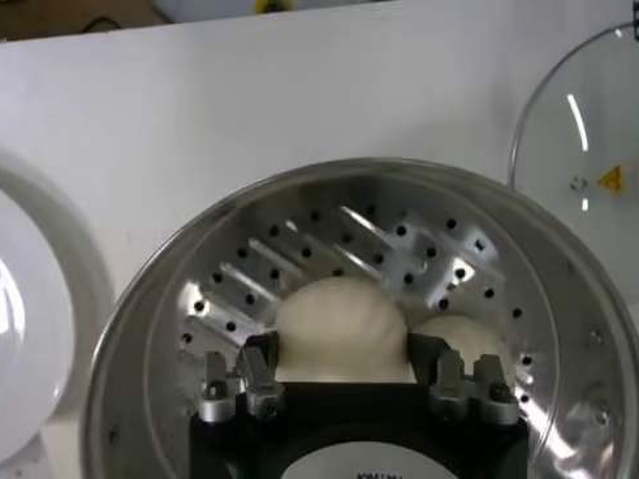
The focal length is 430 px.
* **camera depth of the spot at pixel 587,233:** 17.7 in
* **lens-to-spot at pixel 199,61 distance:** 15.7 in
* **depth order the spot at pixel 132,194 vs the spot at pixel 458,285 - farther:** The spot at pixel 132,194
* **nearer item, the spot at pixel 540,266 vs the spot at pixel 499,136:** The spot at pixel 540,266
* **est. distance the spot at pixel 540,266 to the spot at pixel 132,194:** 13.8 in
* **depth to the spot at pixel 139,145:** 15.9 in
